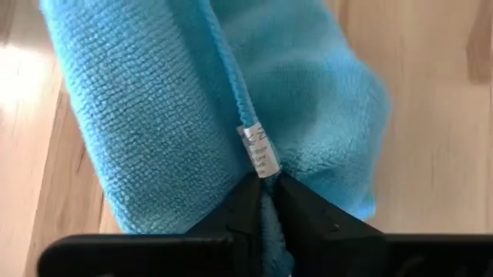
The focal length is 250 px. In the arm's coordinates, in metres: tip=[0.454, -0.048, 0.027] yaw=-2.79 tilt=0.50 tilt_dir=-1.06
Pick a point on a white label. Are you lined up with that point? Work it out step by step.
White label: pixel (261, 150)
Where the gripper would land: (271, 181)
Gap right in the picture ≈ -0.004 m
Gap up in the picture ≈ 0.013 m
Picture right, in the arm's axes = (cos(yaw), sin(yaw)) = (cos(-2.79), sin(-2.79)) = (-0.939, -0.344)
Picture up, in the arm's axes = (-sin(yaw), cos(yaw)) = (0.344, -0.939)
Move = gap right × picture right + gap up × picture up = -0.004 × (-0.939, -0.344) + 0.013 × (0.344, -0.939) = (0.008, -0.011) m
Goal = tip + move = (0.454, -0.048) + (0.008, -0.011) = (0.462, -0.059) m
Distance to move = √(0.008² + (-0.011)²) = 0.014 m
Lined up (within 0.02 m)? 0.014 < 0.02, so yes
